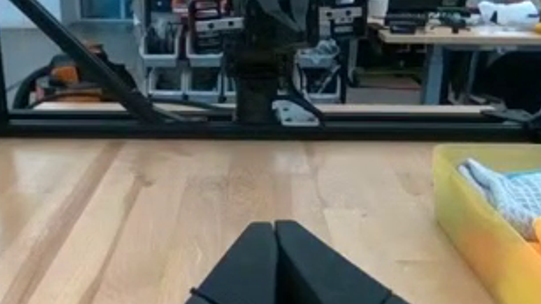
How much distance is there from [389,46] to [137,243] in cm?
197.8

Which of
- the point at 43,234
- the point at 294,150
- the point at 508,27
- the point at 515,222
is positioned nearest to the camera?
the point at 515,222

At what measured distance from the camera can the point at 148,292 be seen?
417 mm

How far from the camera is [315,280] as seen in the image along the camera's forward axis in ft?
0.26

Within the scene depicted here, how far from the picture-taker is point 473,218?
1.491ft

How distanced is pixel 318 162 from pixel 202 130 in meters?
0.16

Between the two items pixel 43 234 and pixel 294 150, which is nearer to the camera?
pixel 43 234

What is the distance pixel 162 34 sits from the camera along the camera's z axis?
90.09 inches

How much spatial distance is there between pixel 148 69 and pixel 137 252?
6.122 ft

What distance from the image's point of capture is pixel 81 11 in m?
4.75

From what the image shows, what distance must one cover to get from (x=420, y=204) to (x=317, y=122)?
0.23 meters

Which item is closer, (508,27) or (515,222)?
(515,222)

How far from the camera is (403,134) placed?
2.509 feet

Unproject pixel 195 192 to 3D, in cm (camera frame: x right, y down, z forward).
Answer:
(-7.8, 4.2, 58.7)

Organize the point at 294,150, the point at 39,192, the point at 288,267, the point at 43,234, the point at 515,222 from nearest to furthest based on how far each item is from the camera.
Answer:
the point at 288,267
the point at 515,222
the point at 43,234
the point at 39,192
the point at 294,150

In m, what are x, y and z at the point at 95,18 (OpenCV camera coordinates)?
(-1.501, -1.142, 4.761)

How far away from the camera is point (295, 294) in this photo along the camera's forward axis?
0.08 metres

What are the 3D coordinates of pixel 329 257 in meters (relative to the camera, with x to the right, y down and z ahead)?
(0.009, 0.016, 0.088)

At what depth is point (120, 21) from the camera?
472.6 cm

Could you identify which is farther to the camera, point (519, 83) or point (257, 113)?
point (519, 83)

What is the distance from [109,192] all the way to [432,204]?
32.5 cm

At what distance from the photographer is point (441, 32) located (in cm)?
231.5
